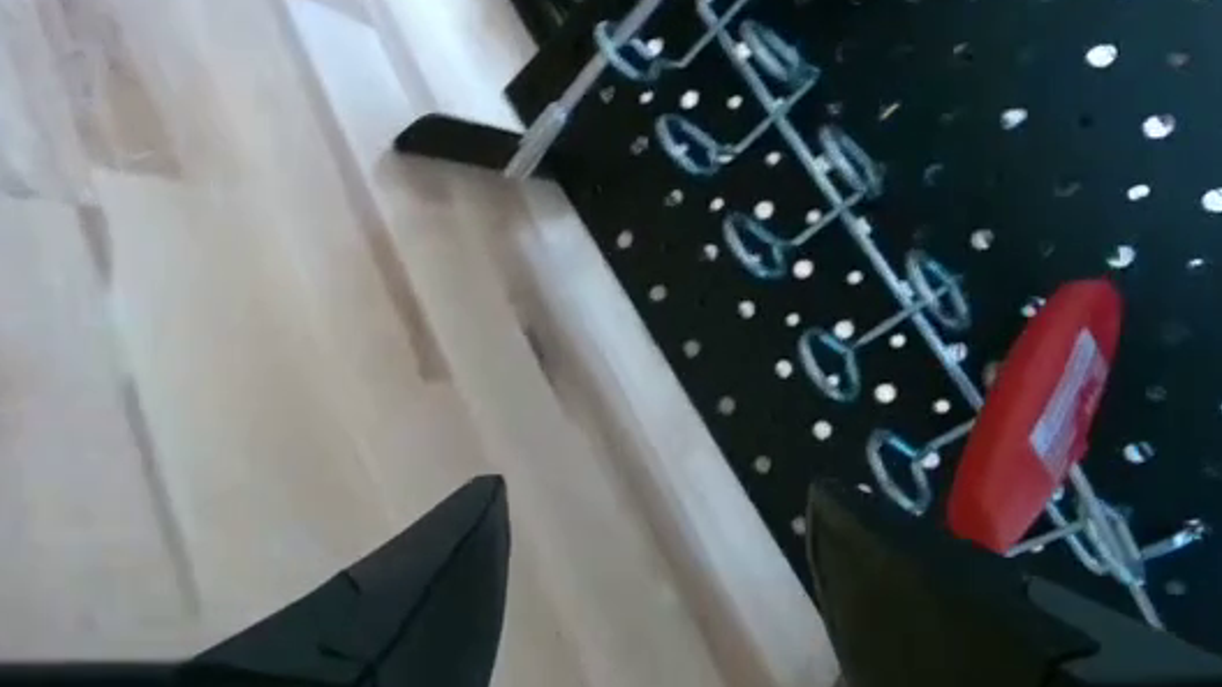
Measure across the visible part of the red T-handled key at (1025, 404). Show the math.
True size ≈ 2.3 cm
Edges: (990, 388), (1087, 433)
Size in pixels = sqrt((1087 - 990)^2 + (433 - 388)^2) = 107 px
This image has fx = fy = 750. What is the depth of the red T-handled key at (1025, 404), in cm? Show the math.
Depth = focal length * true size / size in pixels = 750 * 2.3 / 107 = 16.1 cm
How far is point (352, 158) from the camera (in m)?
0.256
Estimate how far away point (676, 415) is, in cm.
32.3
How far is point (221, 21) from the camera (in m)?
0.244
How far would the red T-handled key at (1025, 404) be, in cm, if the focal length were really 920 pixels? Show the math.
Depth = focal length * true size / size in pixels = 920 * 2.3 / 107 = 19.8 cm
